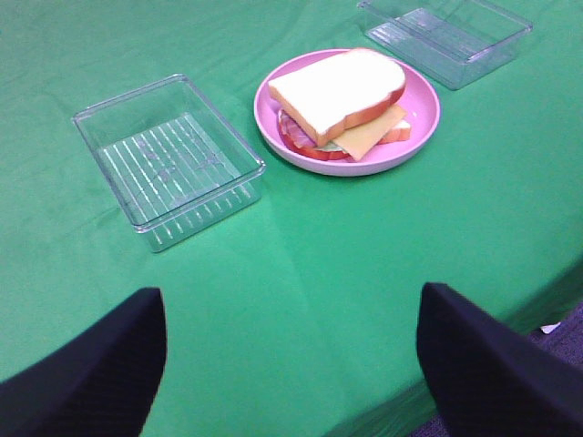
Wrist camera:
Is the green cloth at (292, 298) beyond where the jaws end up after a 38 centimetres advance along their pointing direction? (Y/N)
N.
